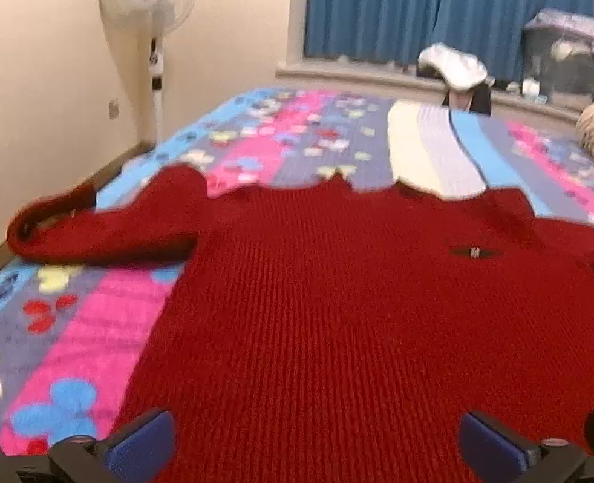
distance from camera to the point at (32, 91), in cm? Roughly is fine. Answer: 141 centimeters.
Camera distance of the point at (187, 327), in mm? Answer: Maybe 314 millimeters.
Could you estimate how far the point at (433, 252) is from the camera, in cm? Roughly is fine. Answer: I'd estimate 45 centimeters.
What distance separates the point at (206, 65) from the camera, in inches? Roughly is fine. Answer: It's 83 inches away.
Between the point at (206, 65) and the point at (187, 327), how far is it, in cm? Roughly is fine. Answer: Somewhere around 205 centimeters.
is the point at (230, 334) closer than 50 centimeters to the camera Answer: Yes
